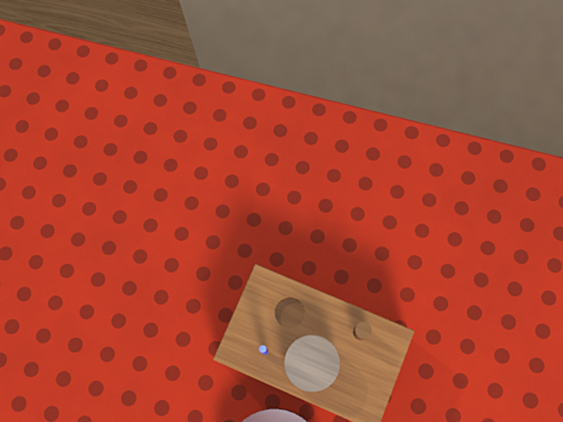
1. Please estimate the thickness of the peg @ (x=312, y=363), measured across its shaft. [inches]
1.3 in
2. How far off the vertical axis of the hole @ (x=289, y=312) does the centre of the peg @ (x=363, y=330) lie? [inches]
1.8 in
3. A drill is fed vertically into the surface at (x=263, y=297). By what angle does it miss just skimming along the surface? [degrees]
90°
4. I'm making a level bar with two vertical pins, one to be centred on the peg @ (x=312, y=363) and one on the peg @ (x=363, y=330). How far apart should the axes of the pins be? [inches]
1.4 in
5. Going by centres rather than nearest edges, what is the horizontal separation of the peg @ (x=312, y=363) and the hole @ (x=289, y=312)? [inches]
1.4 in
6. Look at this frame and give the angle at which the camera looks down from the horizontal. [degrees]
75°
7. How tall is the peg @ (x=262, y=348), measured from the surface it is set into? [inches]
1.2 in
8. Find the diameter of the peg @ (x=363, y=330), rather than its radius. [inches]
0.4 in
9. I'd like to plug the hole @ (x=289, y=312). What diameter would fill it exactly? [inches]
0.8 in
